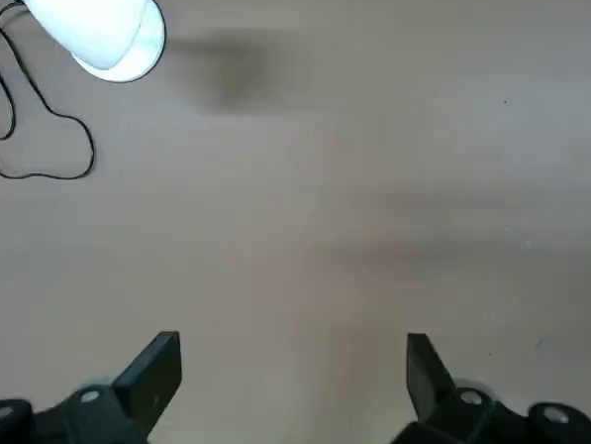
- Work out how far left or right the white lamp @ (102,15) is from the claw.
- About 6.0 inches left.
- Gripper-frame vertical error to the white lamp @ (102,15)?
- Move 7.1 inches up.
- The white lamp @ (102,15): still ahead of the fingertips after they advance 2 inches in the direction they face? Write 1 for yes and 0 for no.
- 1
